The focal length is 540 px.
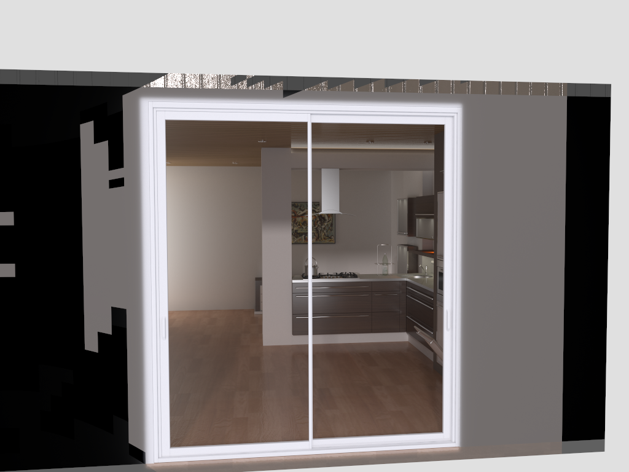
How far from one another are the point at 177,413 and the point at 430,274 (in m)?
4.41

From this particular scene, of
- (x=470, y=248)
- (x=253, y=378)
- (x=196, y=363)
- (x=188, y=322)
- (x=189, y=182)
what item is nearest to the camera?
(x=470, y=248)

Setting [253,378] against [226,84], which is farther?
[253,378]

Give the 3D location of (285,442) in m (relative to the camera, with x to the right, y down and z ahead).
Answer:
(-0.22, 1.55, 4.09)

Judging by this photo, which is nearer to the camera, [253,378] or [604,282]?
[604,282]

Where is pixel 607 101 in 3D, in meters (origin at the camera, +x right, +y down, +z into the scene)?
(2.27, -1.04, 4.23)

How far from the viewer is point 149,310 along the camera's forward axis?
12.8ft

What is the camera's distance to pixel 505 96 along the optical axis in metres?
4.14

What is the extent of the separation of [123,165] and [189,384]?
2835mm

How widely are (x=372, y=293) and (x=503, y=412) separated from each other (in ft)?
11.2

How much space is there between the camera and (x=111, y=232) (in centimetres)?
385

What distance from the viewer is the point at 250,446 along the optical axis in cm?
405

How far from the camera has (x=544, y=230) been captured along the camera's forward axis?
4214 mm

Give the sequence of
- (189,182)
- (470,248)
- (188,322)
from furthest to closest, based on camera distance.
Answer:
1. (189,182)
2. (188,322)
3. (470,248)

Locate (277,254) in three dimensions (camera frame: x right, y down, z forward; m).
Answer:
(-0.50, 0.26, 7.44)

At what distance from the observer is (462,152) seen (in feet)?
13.5

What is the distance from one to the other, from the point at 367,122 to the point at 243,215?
645 centimetres

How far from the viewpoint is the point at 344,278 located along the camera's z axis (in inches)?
297

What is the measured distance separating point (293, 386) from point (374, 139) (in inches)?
119

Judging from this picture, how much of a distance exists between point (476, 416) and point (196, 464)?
2141 millimetres

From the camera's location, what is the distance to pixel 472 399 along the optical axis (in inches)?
166

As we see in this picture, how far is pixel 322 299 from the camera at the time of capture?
294 inches

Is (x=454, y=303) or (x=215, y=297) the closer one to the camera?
(x=454, y=303)
